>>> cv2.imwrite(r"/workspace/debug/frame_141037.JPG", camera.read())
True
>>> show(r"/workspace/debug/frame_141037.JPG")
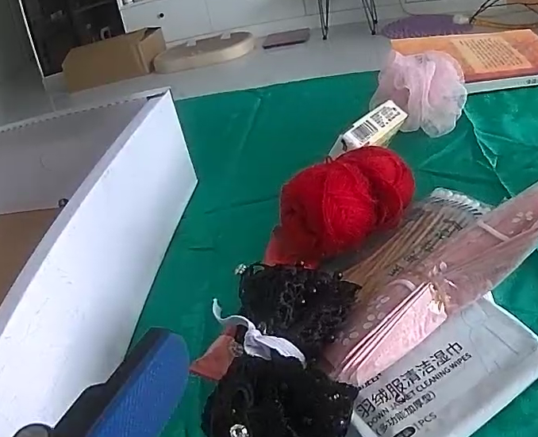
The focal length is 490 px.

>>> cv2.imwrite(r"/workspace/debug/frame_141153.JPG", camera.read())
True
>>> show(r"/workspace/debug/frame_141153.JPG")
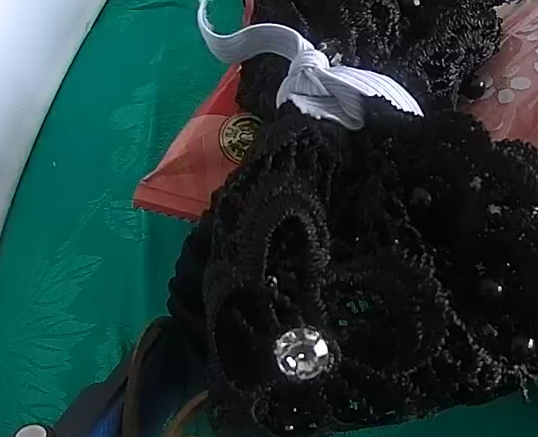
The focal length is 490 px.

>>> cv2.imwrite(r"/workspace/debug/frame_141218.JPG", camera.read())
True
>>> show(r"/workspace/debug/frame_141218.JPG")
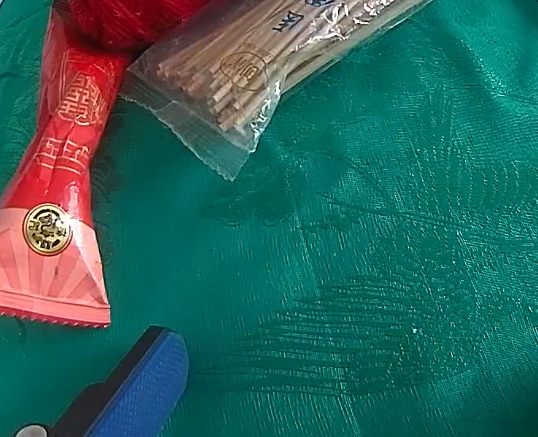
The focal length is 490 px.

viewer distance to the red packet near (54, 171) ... 13.2 cm.
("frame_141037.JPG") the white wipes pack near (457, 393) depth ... 21.6 cm.
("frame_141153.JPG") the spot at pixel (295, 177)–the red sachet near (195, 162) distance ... 5.6 cm.
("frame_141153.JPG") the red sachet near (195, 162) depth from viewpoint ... 12.7 cm.
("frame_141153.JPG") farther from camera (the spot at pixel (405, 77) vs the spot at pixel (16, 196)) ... The spot at pixel (16, 196).
